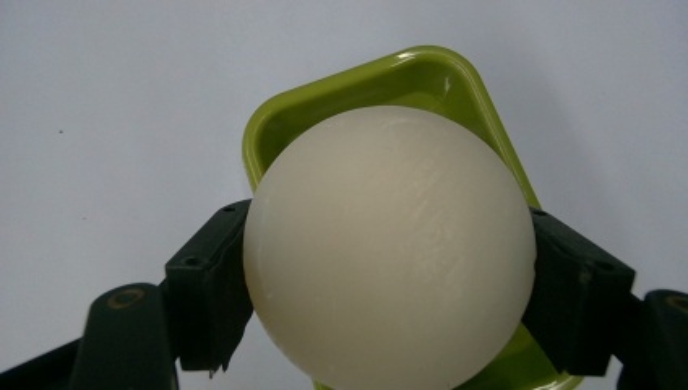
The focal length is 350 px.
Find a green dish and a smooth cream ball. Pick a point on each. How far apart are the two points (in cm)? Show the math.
Green dish: at (424, 77), depth ≈ 13.8 cm
Smooth cream ball: at (390, 239), depth ≈ 6.9 cm
Offset across the image ≈ 5.9 cm
Depth offset = 13.8 - 6.9 = 6.9 cm
Straight-line distance = sqrt(offset across the image^2 + depth offset^2) = sqrt(5.9^2 + 6.9^2) = 9.1 cm
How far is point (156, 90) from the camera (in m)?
0.176
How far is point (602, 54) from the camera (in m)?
0.166
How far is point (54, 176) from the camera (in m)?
0.170
